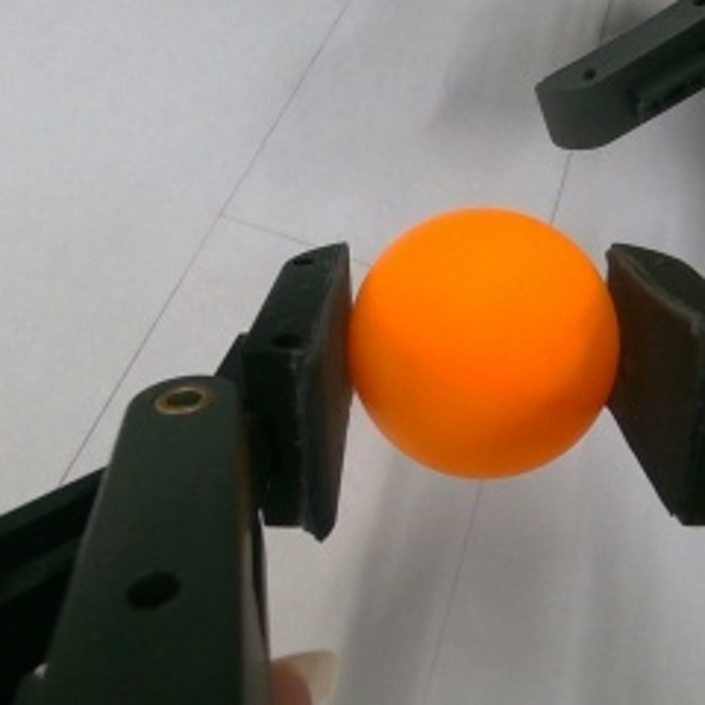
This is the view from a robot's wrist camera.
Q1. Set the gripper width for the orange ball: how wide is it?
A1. 36 millimetres

